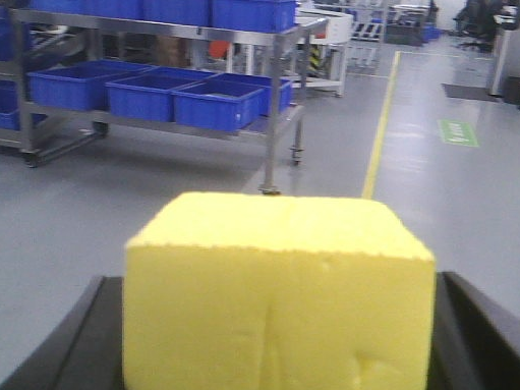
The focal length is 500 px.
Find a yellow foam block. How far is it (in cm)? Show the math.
Location: (279, 320)
Opposite edges: (123, 312), (432, 312)
Size in pixels = 432 - 123 = 309 px
Physical size ≈ 4.9 cm
Depth = focal length * physical size / size in pixels = 500 * 4.9 / 309 = 7.9 cm
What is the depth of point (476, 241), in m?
2.272
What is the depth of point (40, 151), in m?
2.718
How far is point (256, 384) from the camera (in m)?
0.079
